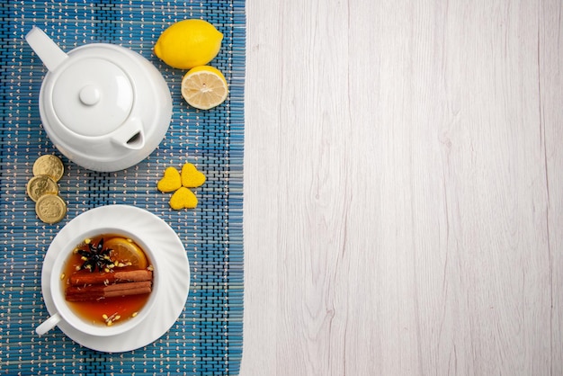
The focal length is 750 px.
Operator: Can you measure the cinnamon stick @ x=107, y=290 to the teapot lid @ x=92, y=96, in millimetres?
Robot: approximately 189 mm
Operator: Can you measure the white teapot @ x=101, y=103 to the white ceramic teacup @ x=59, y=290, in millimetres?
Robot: approximately 183 mm
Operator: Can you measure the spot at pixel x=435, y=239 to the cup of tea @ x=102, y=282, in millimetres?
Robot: approximately 387 mm
